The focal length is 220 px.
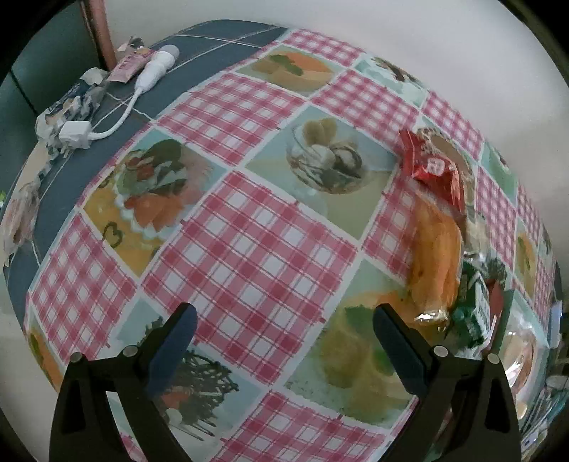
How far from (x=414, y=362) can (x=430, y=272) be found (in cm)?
9.4

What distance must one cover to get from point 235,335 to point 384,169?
0.641 feet

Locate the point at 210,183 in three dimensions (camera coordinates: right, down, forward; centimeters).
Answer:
(-6.0, -4.9, 16.6)

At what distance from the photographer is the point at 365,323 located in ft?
0.481

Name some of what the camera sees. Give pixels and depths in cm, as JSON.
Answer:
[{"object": "orange bag", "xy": [435, 256], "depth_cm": 13.2}]

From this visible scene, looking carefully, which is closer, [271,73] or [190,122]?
[190,122]

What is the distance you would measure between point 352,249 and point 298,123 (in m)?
0.134

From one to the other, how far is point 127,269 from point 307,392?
164 mm

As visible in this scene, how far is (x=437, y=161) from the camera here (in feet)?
0.491

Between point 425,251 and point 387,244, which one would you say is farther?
point 387,244

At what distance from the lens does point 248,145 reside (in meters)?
0.180

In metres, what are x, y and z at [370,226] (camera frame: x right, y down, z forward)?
(0.071, -0.015, 0.169)

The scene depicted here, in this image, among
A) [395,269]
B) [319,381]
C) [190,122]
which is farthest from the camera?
[190,122]

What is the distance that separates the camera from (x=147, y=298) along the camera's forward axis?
0.135 meters

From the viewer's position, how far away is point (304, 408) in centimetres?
12.4

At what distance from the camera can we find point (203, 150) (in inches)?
6.90

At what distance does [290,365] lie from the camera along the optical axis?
0.439ft

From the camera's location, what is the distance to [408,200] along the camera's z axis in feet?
0.597
